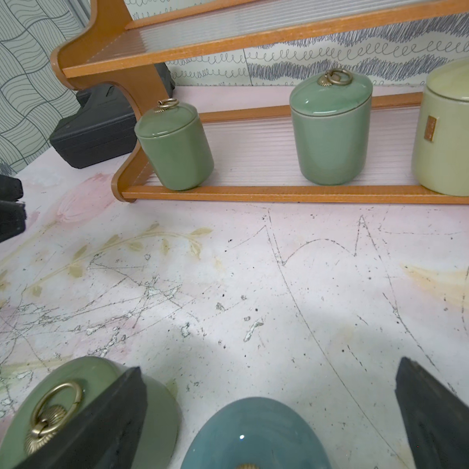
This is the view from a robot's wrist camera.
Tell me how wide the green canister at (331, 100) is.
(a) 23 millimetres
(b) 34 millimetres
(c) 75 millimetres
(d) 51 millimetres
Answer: c
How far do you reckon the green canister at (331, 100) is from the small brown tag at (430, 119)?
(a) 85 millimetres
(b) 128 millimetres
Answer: a
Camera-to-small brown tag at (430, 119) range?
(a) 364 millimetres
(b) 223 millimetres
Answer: b
